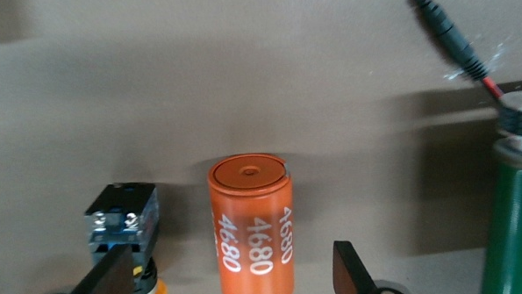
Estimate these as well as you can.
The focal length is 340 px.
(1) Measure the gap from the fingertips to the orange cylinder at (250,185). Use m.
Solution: 0.032
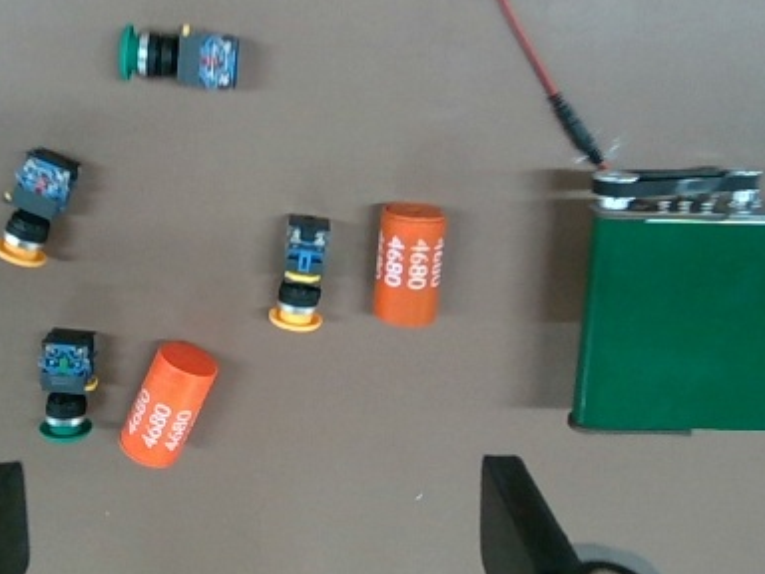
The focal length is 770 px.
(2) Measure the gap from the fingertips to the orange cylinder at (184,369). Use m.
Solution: 0.400
